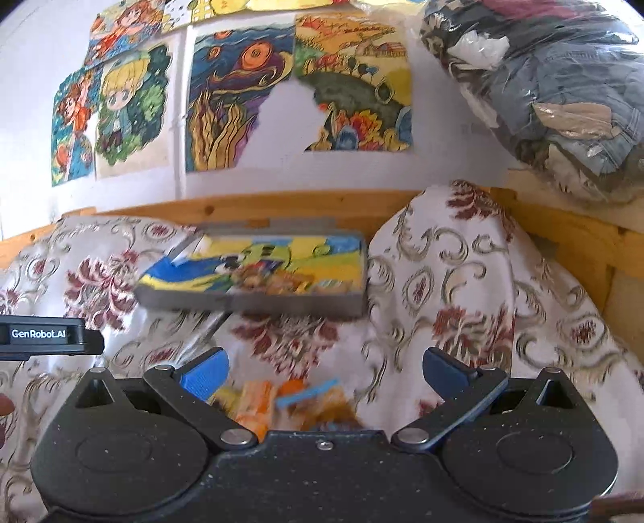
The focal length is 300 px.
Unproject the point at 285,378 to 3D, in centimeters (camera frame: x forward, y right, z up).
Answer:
(32.7, -4.7, -11.6)

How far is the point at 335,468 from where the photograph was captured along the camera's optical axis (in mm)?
47

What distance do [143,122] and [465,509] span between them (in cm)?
87.0

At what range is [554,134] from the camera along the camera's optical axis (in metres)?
0.289

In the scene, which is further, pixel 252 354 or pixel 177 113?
pixel 177 113

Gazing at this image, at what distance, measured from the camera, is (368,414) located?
0.915 feet

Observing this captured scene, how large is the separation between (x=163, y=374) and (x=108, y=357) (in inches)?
14.92

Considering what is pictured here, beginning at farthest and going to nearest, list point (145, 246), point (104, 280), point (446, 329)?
point (145, 246)
point (104, 280)
point (446, 329)

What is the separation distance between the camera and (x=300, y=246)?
23.26 inches

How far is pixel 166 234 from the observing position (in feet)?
1.747

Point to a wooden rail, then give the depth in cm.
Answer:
(281, 205), 60.4 cm

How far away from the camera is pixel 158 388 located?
0.233ft

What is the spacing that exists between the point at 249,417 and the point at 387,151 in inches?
23.42

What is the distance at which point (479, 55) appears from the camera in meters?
0.326

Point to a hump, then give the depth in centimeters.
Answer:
[451,274], 33.7 centimeters

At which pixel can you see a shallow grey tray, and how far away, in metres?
(201, 301), 0.399 metres

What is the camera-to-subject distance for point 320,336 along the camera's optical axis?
357mm

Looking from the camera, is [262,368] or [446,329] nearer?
[446,329]

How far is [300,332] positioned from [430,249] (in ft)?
0.679

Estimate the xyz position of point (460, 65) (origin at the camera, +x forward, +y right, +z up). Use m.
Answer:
(0.386, 0.232, 0.364)
